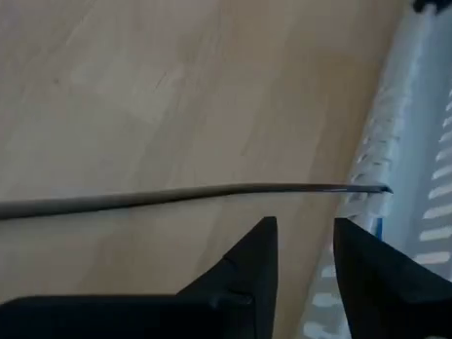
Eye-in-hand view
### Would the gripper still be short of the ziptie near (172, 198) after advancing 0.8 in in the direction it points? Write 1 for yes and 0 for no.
1

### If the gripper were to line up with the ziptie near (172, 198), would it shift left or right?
left

